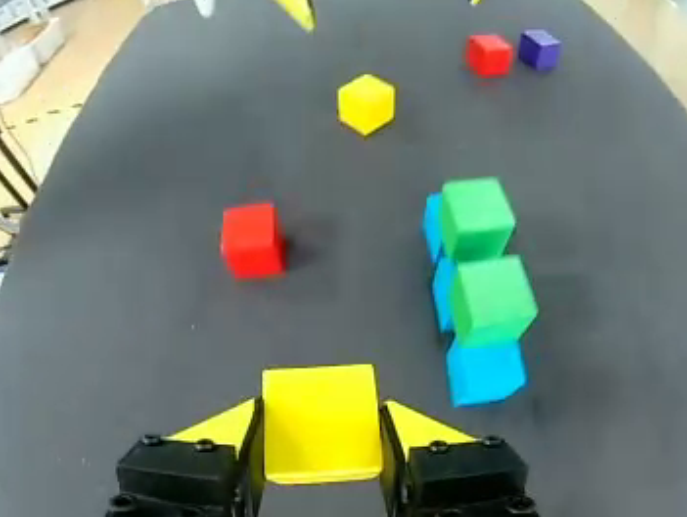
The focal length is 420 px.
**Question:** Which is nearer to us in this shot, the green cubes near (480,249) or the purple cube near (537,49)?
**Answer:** The nearer one is the green cubes.

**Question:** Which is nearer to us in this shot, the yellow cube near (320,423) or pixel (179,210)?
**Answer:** The nearer one is the yellow cube near (320,423).

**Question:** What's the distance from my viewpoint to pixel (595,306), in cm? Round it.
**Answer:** It's roughly 22 cm from the lens.

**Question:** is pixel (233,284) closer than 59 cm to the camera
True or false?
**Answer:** true

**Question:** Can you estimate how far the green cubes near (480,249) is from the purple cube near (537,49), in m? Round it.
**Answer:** About 0.27 m.

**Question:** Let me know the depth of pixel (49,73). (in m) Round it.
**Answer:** Roughly 2.12 m.

